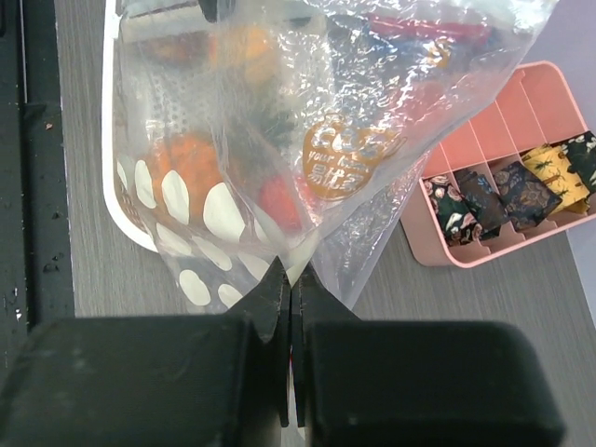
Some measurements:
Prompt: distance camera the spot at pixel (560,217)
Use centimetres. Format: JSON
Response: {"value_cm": 48.9}

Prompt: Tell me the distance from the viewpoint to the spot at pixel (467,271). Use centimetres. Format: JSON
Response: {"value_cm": 51.2}

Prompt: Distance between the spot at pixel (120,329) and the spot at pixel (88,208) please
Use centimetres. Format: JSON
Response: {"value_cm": 43.1}

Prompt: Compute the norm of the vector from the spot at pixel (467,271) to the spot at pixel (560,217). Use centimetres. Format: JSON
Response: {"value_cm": 14.1}

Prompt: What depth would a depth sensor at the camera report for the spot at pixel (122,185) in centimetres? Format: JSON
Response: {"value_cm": 34.8}

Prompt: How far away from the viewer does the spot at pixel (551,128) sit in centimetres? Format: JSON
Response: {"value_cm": 54.2}

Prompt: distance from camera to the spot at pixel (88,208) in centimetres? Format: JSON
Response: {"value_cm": 40.6}

